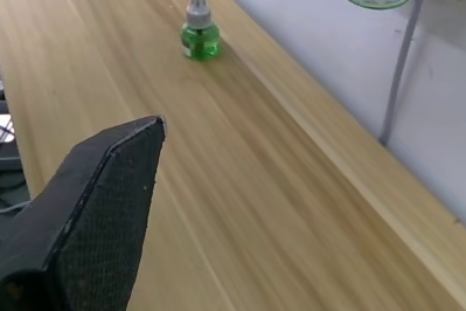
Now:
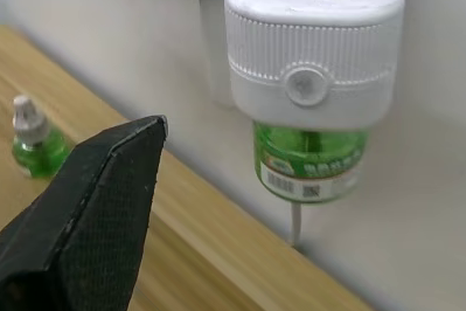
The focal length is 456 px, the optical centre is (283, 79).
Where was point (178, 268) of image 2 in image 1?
[292, 143]
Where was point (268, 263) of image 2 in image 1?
[368, 160]
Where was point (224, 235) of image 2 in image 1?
[335, 131]
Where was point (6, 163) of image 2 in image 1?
[172, 44]
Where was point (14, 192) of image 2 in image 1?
[176, 64]
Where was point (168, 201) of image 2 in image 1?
[293, 96]
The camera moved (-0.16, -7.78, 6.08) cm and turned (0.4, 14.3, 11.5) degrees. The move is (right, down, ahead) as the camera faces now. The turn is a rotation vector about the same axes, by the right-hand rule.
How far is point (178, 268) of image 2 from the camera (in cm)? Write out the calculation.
In image 1: (292, 143)
Lens distortion: small
Corrected for the turn = (292, 143) rotated by (-0.4, -14.3, -11.5) degrees = (190, 156)
Shift in y = 156 - 268 = -112 px
Pixels from centre = 156 - 79 = 77 px
Depth = (focal length * move down - pixels from centre * move ahead) / shift = (456 * (-7.78) - 77 * 6.08) / (-112) = (-3547.68 - 468.16) / (-112) = -4015.84 / (-112) = 35.9 cm
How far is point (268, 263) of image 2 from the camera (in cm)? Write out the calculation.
In image 1: (368, 160)
Lens distortion: small
Corrected for the turn = (368, 160) rotated by (-0.4, -14.3, -11.5) degrees = (268, 155)
Shift in y = 155 - 263 = -108 px
Pixels from centre = 155 - 79 = 76 px
Depth = (focal length * move down - pixels from centre * move ahead) / shift = (456 * (-7.78) - 76 * 6.08) / (-108) = (-3547.68 - 462.08) / (-108) = -4009.76 / (-108) = 37.1 cm
